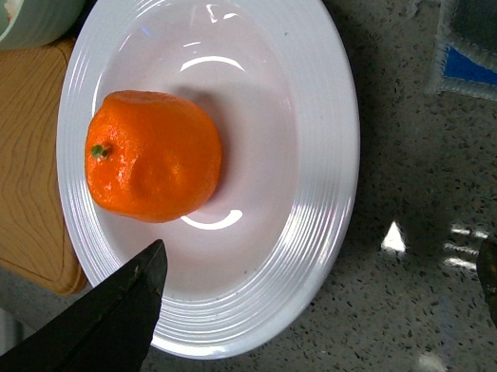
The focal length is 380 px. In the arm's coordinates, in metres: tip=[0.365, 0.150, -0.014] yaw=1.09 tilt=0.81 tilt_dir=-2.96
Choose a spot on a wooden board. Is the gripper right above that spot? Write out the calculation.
Wooden board: pixel (23, 236)
Going straight down, the gripper lands at: (395, 230)
Offset right in the picture ≈ -0.322 m
Offset up in the picture ≈ -0.025 m
Picture right, in the arm's axes = (cos(yaw), sin(yaw)) = (cos(1.09), sin(1.09)) = (0.462, 0.887)
Picture up, in the arm's axes = (-sin(yaw), cos(yaw)) = (-0.887, 0.462)
Move = offset right × picture right + offset up × picture up = -0.322 × (0.462, 0.887) + (-0.025) × (-0.887, 0.462) = (-0.127, -0.297) m
Goal = tip + move = (0.365, 0.150) + (-0.127, -0.297) = (0.238, -0.147) m
Length of the move = √((-0.127)² + (-0.297)²) = 0.323 m
Lined up (within 0.02 m)? 0.323 ≥ 0.02, so no
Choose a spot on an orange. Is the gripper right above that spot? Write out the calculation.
Orange: pixel (152, 153)
Going straight down, the gripper lands at: (395, 230)
Offset right in the picture ≈ -0.096 m
Offset up in the picture ≈ 0.033 m
Picture right, in the arm's axes = (cos(yaw), sin(yaw)) = (cos(1.09), sin(1.09)) = (0.462, 0.887)
Picture up, in the arm's axes = (-sin(yaw), cos(yaw)) = (-0.887, 0.462)
Move = offset right × picture right + offset up × picture up = -0.096 × (0.462, 0.887) + 0.033 × (-0.887, 0.462) = (-0.074, -0.070) m
Goal = tip + move = (0.365, 0.150) + (-0.074, -0.070) = (0.291, 0.080) m
Length of the move = √((-0.074)² + (-0.070)²) = 0.102 m
Lined up (within 0.02 m)? 0.102 ≥ 0.02, so no
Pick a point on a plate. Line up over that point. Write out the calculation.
Plate: pixel (209, 20)
Going straight down, the gripper lands at: (395, 230)
Offset right in the picture ≈ -0.089 m
Offset up in the picture ≈ 0.107 m
Picture right, in the arm's axes = (cos(yaw), sin(yaw)) = (cos(1.09), sin(1.09)) = (0.462, 0.887)
Picture up, in the arm's axes = (-sin(yaw), cos(yaw)) = (-0.887, 0.462)
Move = offset right × picture right + offset up × picture up = -0.089 × (0.462, 0.887) + 0.107 × (-0.887, 0.462) = (-0.136, -0.030) m
Goal = tip + move = (0.365, 0.150) + (-0.136, -0.030) = (0.229, 0.120) m
Length of the move = √((-0.136)² + (-0.030)²) = 0.139 m
Lined up to begin with (within 0.02 m)? 0.139 ≥ 0.02, so no
